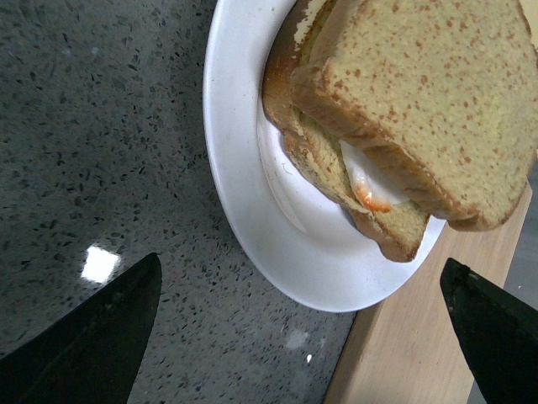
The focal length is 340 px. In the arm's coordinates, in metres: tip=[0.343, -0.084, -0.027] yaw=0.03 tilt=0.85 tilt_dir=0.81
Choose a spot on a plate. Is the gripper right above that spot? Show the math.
Plate: at (296, 235)
Where the gripper would land: (247, 257)
Error right in the image ≈ 0.037 m
Error up in the image ≈ 0.007 m
Image right, in the arm's axes = (cos(yaw), sin(yaw)) = (cos(0.03), sin(0.03)) = (1.000, 0.030)
Image up, in the arm's axes = (-sin(yaw), cos(yaw)) = (-0.030, 1.000)
Move = error right × image right + error up × image up = 0.037 × (1.000, 0.030) + 0.007 × (-0.030, 1.000) = (0.037, 0.008) m
Target = tip + move = (0.343, -0.084) + (0.037, 0.008) = (0.380, -0.076) m
Distance to move = √(0.037² + 0.008²) = 0.038 m
Lined up (within 0.02 m)? 0.038 ≥ 0.02, so no
